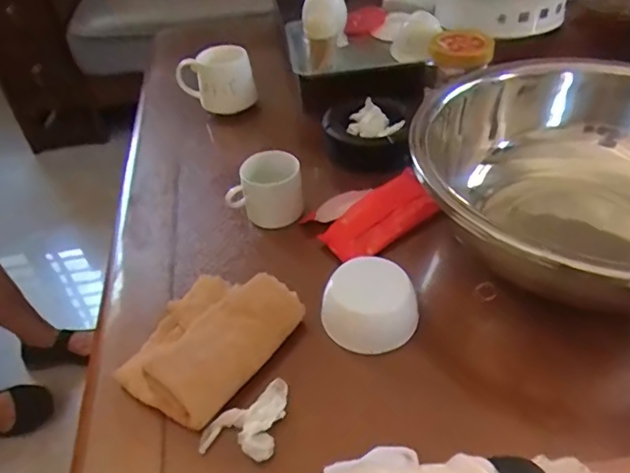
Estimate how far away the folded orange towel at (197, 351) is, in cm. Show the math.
Edges: (269, 274), (151, 407)
Actual span ≈ 16.3 cm
Span in the image = √((269 - 151)² + (407 - 274)²) = 178 px
Focal length ≈ 530 px
Depth = focal length · actual span / span in the image = 530 · 16.3 / 178 = 48.5 cm
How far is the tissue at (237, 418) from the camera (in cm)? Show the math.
Edges: (199, 452), (286, 383)
Actual span ≈ 9.4 cm
Span in the image = √((286 - 199)² + (452 - 383)²) = 111 px
Depth = focal length · actual span / span in the image = 530 · 9.4 / 111 = 44.9 cm
